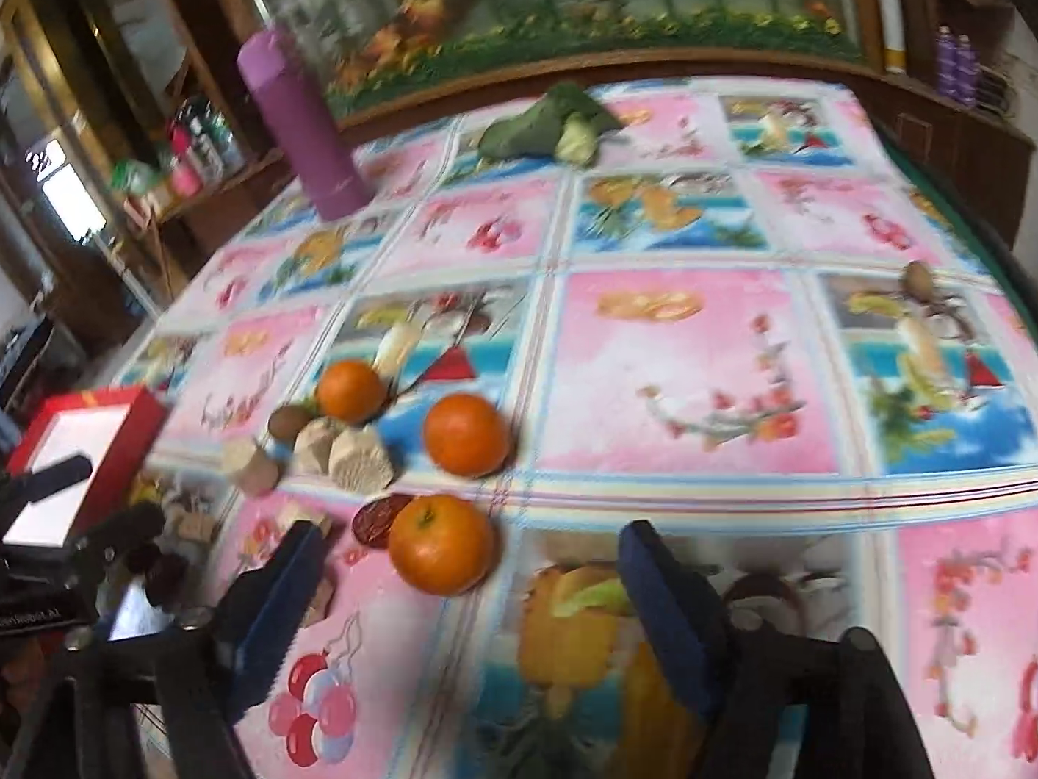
Which is more close to camera, the purple flask at pixel (x=289, y=95) or the orange at pixel (x=439, y=540)?
=> The orange.
What's the actual width across the orange at pixel (x=439, y=540) in mm?
=> 34 mm.
